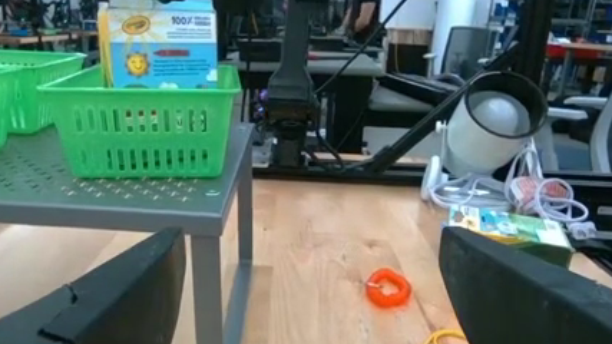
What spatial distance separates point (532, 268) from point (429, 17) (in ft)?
15.06

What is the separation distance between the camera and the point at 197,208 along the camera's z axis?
243 mm

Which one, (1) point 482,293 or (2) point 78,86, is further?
(2) point 78,86

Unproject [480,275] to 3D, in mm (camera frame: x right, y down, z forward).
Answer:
(34, 20, 93)

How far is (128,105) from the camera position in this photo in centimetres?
26.7

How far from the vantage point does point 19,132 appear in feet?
1.13

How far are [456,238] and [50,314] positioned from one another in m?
0.08

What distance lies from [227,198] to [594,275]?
46.0cm

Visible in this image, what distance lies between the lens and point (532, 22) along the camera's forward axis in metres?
0.70

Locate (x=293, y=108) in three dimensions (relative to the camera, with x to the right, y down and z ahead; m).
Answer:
(-0.022, -0.102, 0.740)

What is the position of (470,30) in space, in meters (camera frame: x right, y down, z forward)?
(1.452, -1.256, 4.197)

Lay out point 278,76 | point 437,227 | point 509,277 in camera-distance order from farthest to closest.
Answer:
1. point 278,76
2. point 437,227
3. point 509,277

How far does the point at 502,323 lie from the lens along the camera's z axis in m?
0.09

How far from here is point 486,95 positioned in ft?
2.21

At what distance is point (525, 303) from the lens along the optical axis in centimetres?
8.0

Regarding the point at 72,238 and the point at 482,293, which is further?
the point at 72,238

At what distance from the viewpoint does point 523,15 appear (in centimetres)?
70.5

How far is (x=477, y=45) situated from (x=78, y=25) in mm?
3778

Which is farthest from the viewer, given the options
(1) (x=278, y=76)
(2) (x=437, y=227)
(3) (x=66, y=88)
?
(1) (x=278, y=76)

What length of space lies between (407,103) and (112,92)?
101.7cm

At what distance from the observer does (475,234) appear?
102 millimetres

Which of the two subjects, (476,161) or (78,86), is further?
(476,161)

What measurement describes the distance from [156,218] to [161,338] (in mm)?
156
